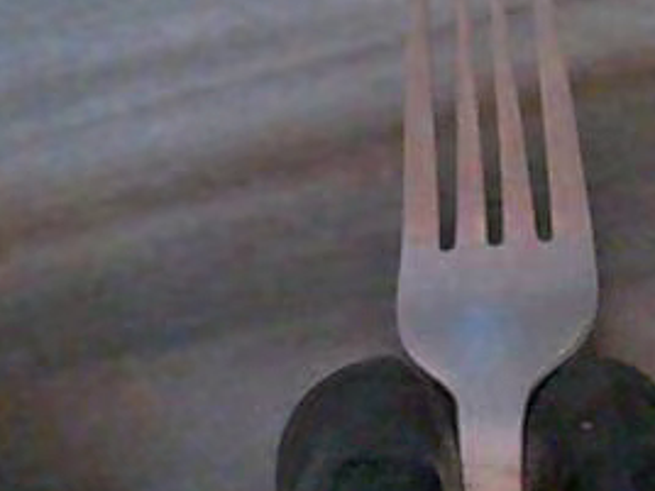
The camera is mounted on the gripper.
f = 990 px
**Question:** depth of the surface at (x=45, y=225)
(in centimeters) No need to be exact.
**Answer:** 14 cm

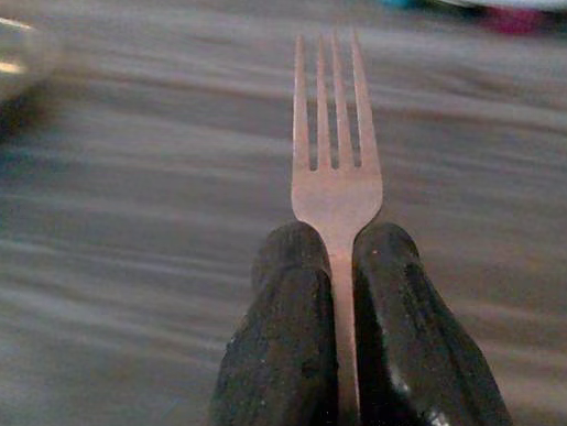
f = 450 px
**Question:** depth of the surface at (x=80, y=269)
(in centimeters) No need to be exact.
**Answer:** 14 cm

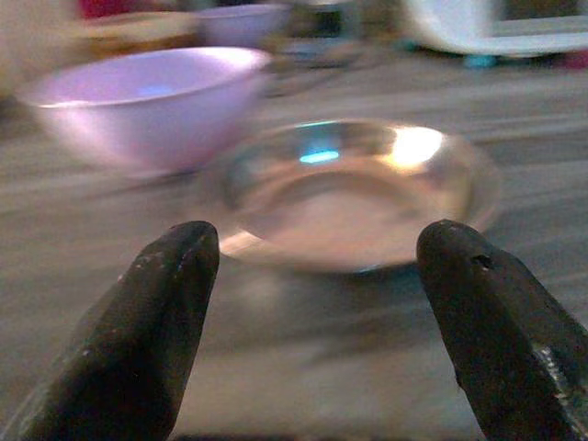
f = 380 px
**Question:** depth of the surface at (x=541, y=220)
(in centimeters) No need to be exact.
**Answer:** 18 cm

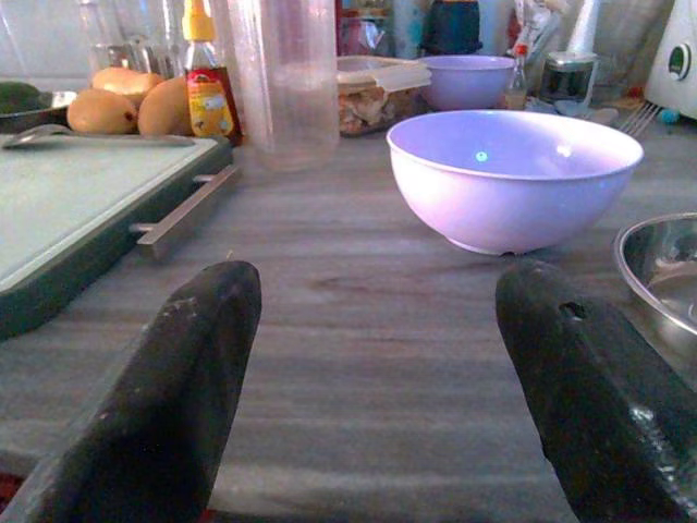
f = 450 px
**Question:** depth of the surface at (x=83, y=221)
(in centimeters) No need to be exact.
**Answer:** 27 cm

